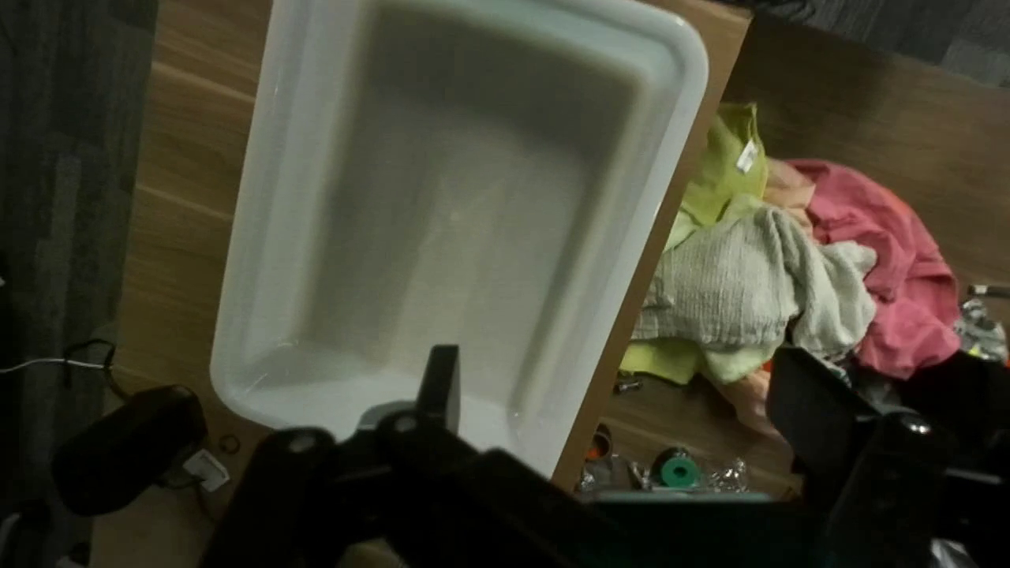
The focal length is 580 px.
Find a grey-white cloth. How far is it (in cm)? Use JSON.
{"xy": [725, 285], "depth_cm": 65.2}
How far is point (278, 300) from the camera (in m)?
0.451
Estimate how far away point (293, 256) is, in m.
0.448
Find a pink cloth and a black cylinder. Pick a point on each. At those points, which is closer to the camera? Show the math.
Pink cloth: at (891, 259), depth ≈ 66.8 cm
Black cylinder: at (130, 454), depth ≈ 74.3 cm
Comparison: 66.8 < 74.3
Closer to the camera: pink cloth
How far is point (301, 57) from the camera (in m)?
0.370
